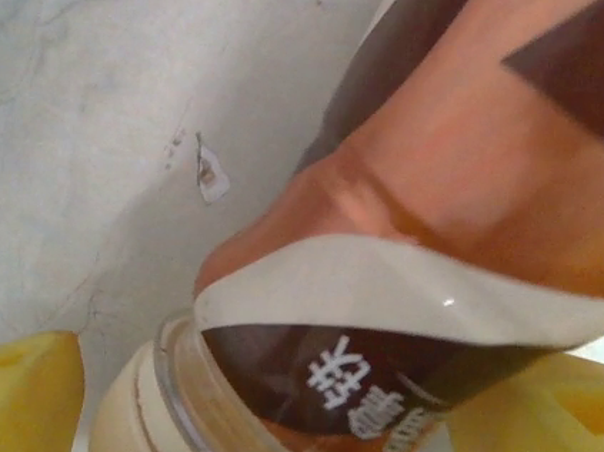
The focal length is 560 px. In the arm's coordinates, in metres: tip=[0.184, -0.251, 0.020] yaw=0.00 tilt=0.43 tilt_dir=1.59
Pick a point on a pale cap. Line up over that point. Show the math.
Pale cap: pixel (136, 434)
Spot straight below the gripper: (259, 362)
Gap right in the image ~ -0.017 m
Gap up in the image ~ -0.002 m
Image right, in the arm's axes = (cos(yaw), sin(yaw)) = (cos(0.00), sin(0.00)) = (1.000, 0.000)
Image up, in the arm's axes = (-sin(yaw), cos(yaw)) = (0.000, 1.000)
Move = gap right * image right + gap up * image up = -0.017 * (1.000, 0.000) + (-0.002) * (0.000, 1.000) = (-0.017, -0.002) m
New position = tip + move = (0.184, -0.251) + (-0.017, -0.002) = (0.167, -0.253) m
Distance to move = sqrt((-0.017)**2 + (-0.002)**2) = 0.017 m
Lined up before moving (within 0.02 m)? 0.017 < 0.02, so yes
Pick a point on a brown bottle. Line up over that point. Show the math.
Brown bottle: pixel (520, 134)
Spot straight below the gripper: (259, 362)
Gap right in the image ~ 0.023 m
Gap up in the image ~ 0.038 m
Image right, in the arm's axes = (cos(yaw), sin(yaw)) = (cos(0.00), sin(0.00)) = (1.000, 0.000)
Image up, in the arm's axes = (-sin(yaw), cos(yaw)) = (0.000, 1.000)
Move = gap right * image right + gap up * image up = 0.023 * (1.000, 0.000) + 0.038 * (0.000, 1.000) = (0.023, 0.038) m
New position = tip + move = (0.184, -0.251) + (0.023, 0.038) = (0.207, -0.213) m
Distance to move = sqrt(0.023**2 + 0.038**2) = 0.044 m
Lined up before moving (within 0.02 m)? 0.044 >= 0.02, so no
